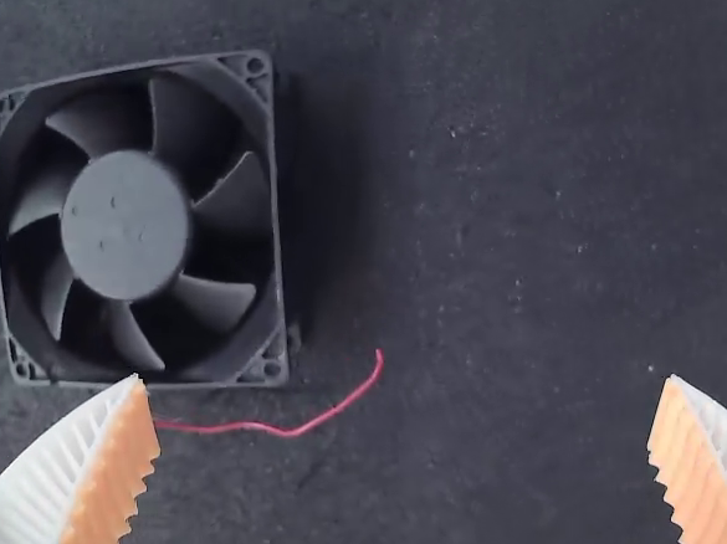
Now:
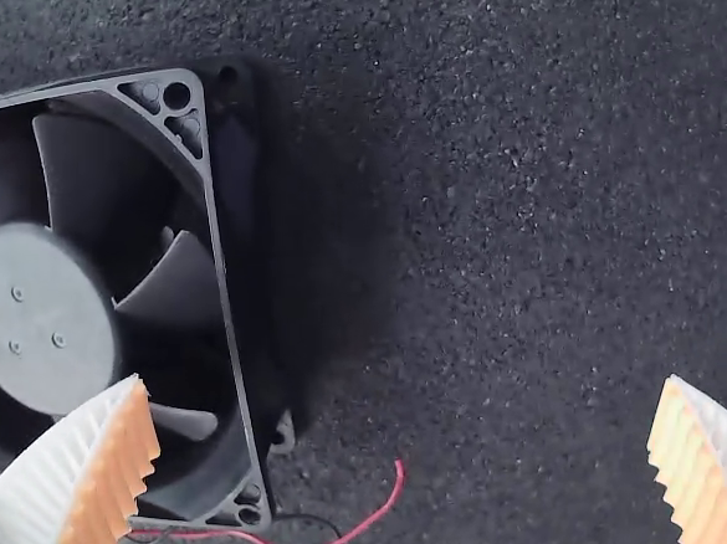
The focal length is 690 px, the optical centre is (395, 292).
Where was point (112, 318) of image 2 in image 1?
[188, 216]
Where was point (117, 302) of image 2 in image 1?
[194, 203]
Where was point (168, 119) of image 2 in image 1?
[248, 79]
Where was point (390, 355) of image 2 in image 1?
[372, 269]
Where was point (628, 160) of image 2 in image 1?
[531, 126]
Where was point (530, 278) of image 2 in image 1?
[468, 209]
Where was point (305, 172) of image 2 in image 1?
[315, 137]
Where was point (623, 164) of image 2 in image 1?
[527, 129]
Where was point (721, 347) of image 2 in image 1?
[616, 261]
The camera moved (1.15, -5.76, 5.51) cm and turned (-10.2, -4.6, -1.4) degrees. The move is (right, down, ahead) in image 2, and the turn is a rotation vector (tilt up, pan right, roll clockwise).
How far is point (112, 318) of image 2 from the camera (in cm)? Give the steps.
Same point in image 1: (188, 216)
Lens distortion: too large to triangulate
Depth ~ 11.7 cm
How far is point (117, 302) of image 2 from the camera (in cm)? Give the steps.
Same point in image 1: (194, 203)
Lens distortion: too large to triangulate
Depth ~ 11.7 cm
